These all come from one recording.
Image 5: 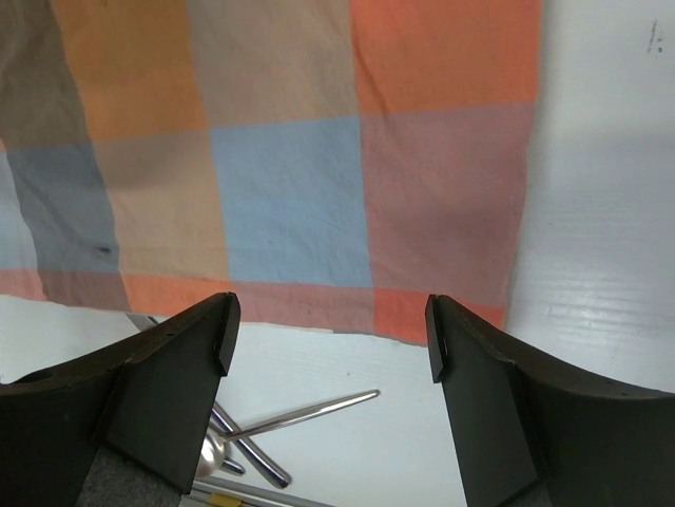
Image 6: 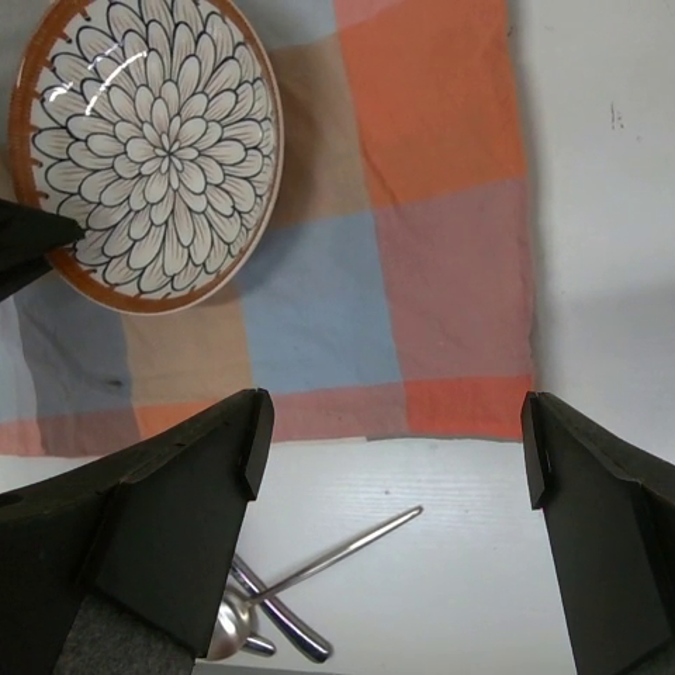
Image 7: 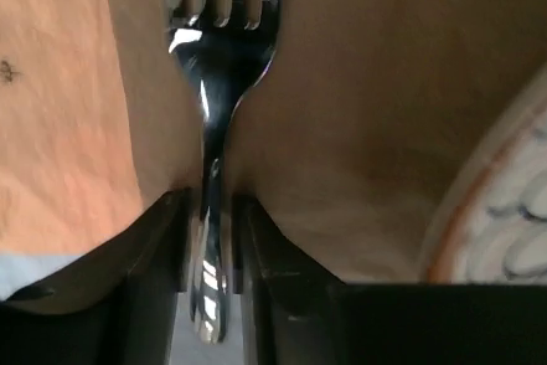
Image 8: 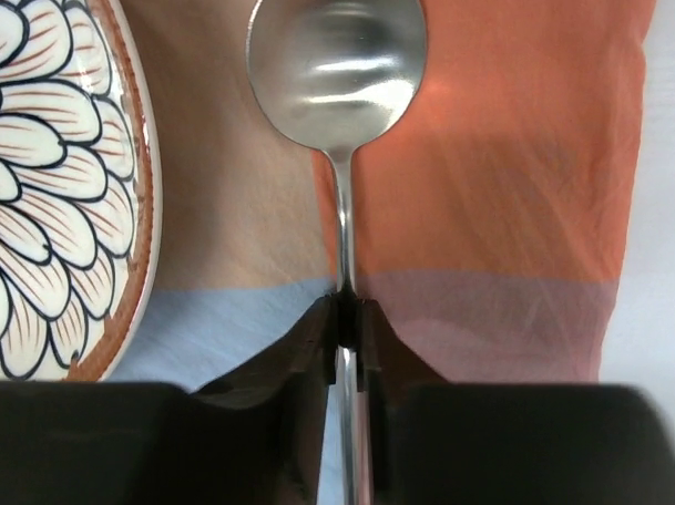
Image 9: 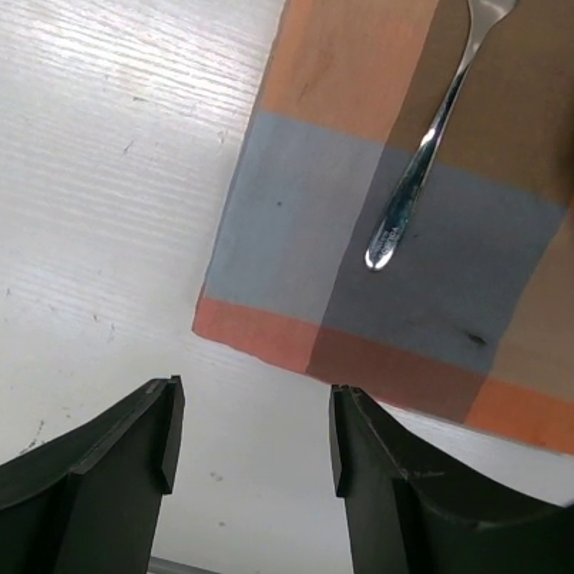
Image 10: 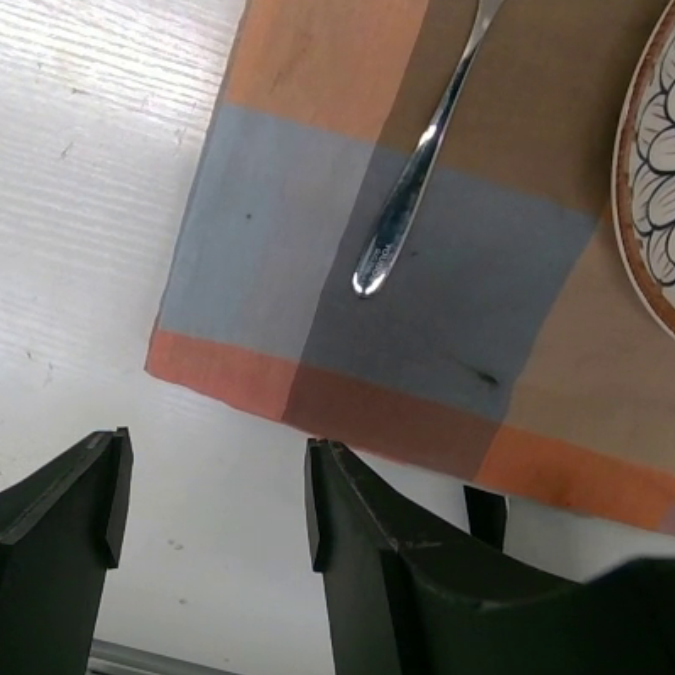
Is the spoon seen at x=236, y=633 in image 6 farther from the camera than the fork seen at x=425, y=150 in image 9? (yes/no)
yes
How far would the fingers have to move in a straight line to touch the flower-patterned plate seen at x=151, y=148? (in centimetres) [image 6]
about 30.5cm
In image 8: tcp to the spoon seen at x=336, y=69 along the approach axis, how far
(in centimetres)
about 3.5cm
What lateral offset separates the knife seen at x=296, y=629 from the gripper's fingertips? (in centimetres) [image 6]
left 8.1cm
